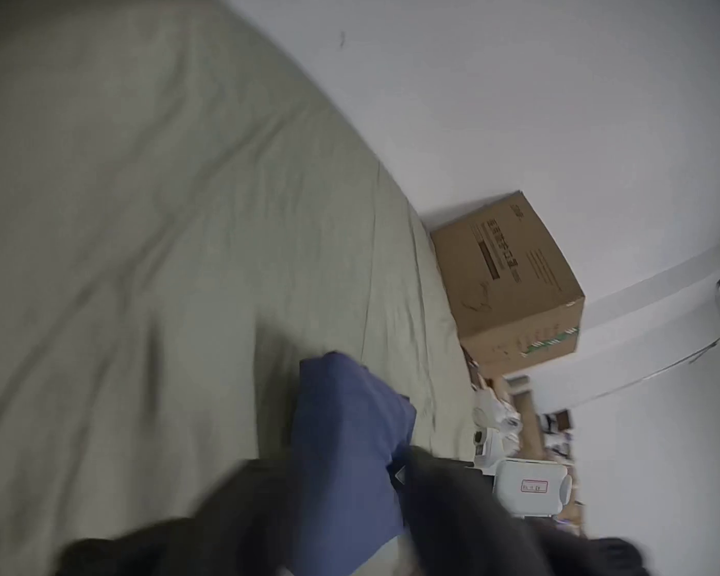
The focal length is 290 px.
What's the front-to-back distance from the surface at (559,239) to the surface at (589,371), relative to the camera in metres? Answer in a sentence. The surface at (589,371) is farther by 1.1 m.
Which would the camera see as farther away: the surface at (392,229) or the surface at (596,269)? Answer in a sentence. The farther one is the surface at (596,269).
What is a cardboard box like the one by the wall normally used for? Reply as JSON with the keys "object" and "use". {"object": "cardboard box", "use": "packing, storing or shipping goods"}
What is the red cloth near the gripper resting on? The cloth near the gripper is blue, not red, and it's over a greenish-beige sheet.
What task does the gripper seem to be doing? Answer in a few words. Handling or folding a cloth
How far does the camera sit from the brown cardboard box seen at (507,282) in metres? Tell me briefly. Looks like 1.0 m.
